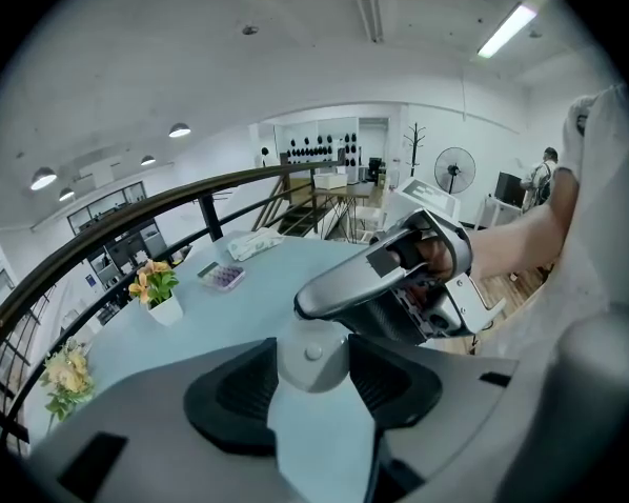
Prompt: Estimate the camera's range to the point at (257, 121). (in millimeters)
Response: 3036 mm

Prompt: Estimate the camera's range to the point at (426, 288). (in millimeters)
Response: 129 mm

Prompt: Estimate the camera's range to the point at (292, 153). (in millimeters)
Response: 4546 mm

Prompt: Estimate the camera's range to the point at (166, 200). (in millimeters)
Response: 479 mm

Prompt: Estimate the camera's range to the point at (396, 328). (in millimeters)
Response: 135 mm

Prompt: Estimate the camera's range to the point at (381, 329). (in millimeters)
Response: 135 mm

